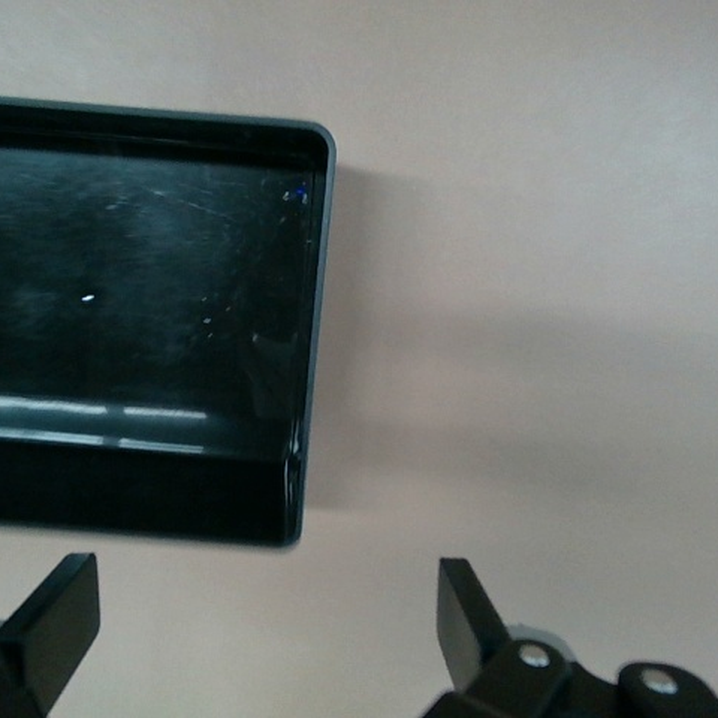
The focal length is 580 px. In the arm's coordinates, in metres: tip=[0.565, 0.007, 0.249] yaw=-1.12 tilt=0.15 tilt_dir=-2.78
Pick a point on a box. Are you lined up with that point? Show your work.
Box: at (77, 287)
Where the gripper would land: (297, 349)
Offset right in the picture ≈ -0.153 m
Offset up in the picture ≈ 0.045 m
Picture right, in the arm's axes = (cos(yaw), sin(yaw)) = (cos(-1.12), sin(-1.12)) = (0.436, -0.900)
Picture up, in the arm's axes = (-sin(yaw), cos(yaw)) = (0.900, 0.436)
Move = offset right × picture right + offset up × picture up = -0.153 × (0.436, -0.900) + 0.045 × (0.900, 0.436) = (-0.026, 0.157) m
New position = tip + move = (0.565, 0.007) + (-0.026, 0.157) = (0.539, 0.164) m
Length of the move = √((-0.026)² + 0.157²) = 0.159 m
Lined up (within 0.02 m)? 0.159 ≥ 0.02, so no
